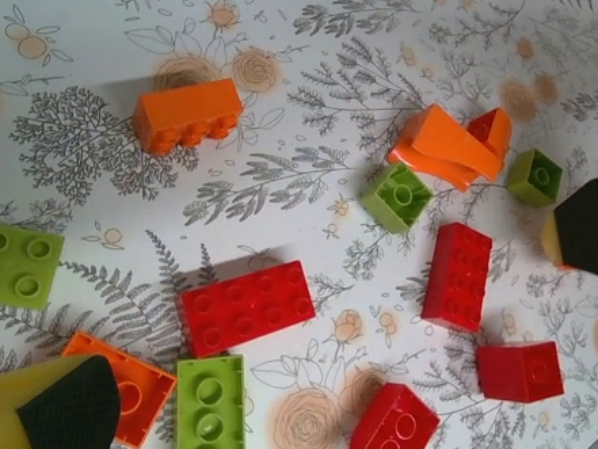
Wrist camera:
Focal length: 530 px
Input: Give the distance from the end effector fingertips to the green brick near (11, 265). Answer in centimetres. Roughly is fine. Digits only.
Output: 19
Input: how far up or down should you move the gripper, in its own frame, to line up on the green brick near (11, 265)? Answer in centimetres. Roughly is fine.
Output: down 5
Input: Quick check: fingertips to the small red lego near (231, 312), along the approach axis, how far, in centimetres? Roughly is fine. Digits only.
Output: 13
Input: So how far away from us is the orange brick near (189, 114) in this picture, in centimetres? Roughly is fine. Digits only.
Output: 26
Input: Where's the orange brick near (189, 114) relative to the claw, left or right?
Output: left
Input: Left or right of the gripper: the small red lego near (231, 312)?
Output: left
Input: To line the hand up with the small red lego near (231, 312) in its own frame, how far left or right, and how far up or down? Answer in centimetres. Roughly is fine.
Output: left 7; down 10
